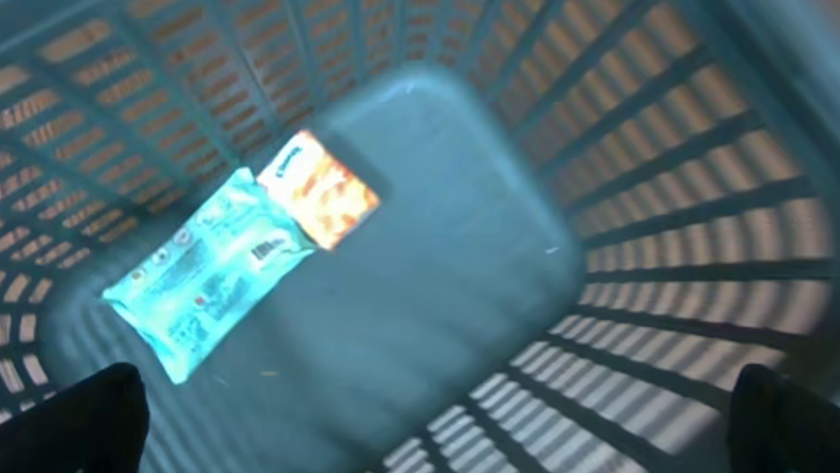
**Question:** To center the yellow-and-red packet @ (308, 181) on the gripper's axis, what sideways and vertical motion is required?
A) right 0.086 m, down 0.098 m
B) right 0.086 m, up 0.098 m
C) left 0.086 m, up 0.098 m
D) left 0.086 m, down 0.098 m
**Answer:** D

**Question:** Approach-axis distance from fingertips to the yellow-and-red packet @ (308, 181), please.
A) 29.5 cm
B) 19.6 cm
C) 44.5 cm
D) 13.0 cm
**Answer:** A

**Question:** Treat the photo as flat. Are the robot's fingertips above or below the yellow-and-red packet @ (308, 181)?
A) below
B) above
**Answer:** A

